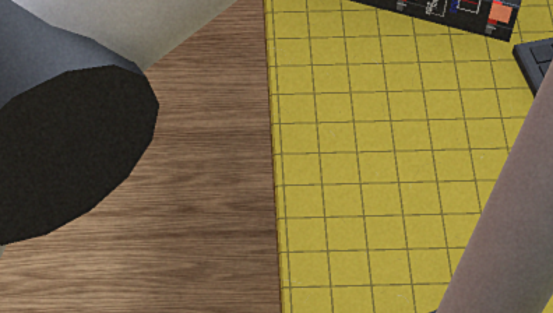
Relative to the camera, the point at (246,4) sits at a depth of 191.0 cm.
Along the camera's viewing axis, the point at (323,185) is 91.6 cm out.
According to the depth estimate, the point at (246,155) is 174.0 cm from the camera.
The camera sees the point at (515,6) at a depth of 96.9 cm.
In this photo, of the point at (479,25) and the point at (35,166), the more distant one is the point at (479,25).
